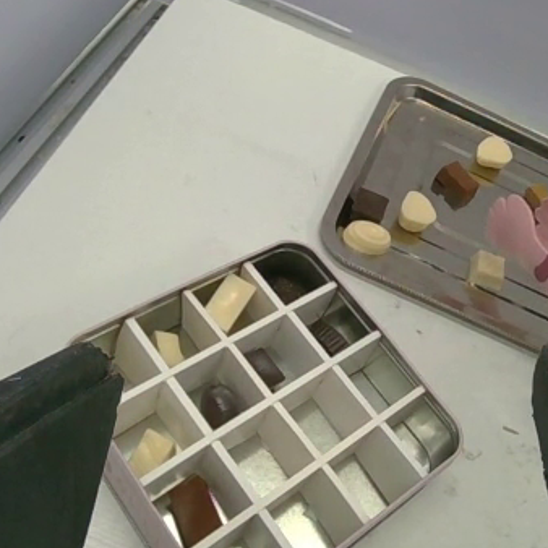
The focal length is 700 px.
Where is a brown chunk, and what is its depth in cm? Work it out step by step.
Pixel: (190, 495)
Endpoints: (183, 481), (203, 538)
Size in the image = √((203 − 183)² + (538 − 481)²) = 60 px
True size ≈ 3.2 cm
Depth = focal length × true size / size in the image = 700 × 3.2 / 60 = 37.3 cm
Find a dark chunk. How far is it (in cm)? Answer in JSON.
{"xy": [256, 357], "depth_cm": 44.6}
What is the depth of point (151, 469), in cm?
39.5
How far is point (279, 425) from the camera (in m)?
0.409
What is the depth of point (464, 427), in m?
0.499
